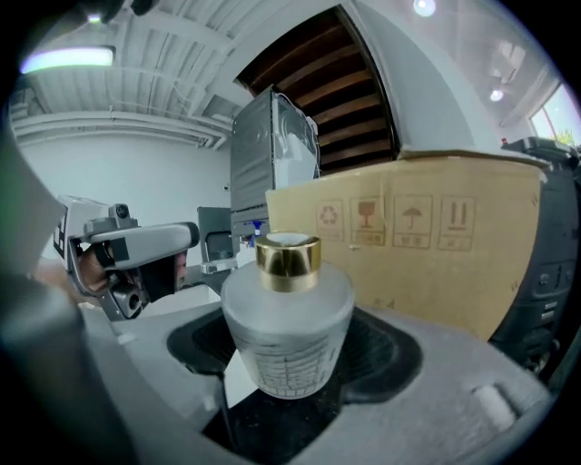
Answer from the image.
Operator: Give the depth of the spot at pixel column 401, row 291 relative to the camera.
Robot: 6.5 in from the camera.
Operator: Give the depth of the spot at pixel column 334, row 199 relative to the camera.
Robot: 8.2 in from the camera.
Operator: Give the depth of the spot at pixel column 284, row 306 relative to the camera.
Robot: 2.6 in from the camera.
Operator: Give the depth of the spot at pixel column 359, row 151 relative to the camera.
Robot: 63.0 in from the camera.
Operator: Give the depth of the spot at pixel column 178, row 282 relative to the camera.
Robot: 5.1 in from the camera.
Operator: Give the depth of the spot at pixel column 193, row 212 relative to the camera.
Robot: 74.5 in from the camera.
